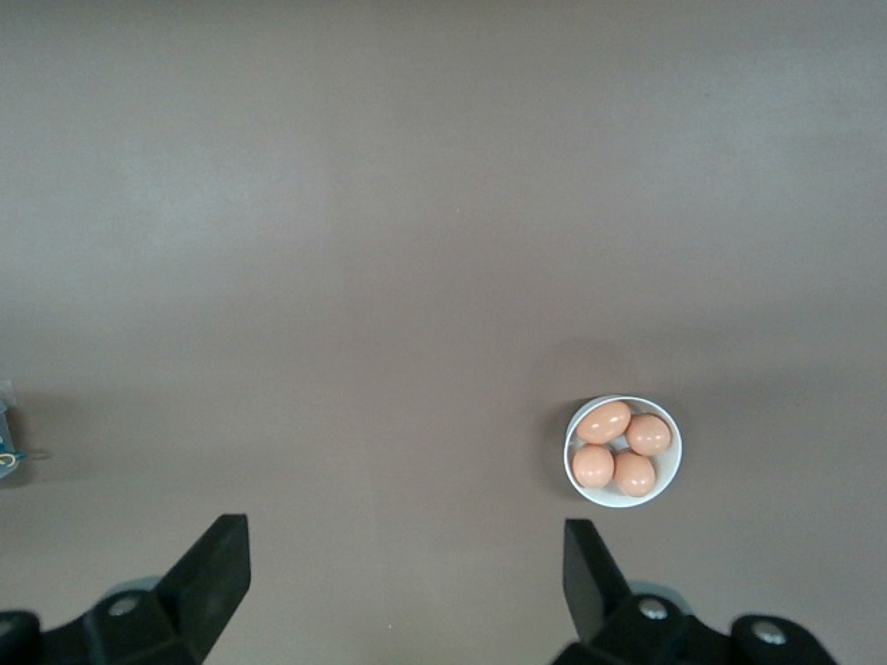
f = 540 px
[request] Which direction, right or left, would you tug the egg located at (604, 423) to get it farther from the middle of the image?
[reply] Right
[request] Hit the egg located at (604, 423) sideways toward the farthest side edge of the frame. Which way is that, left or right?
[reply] Left
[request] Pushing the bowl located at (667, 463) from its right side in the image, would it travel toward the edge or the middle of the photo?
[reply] The middle
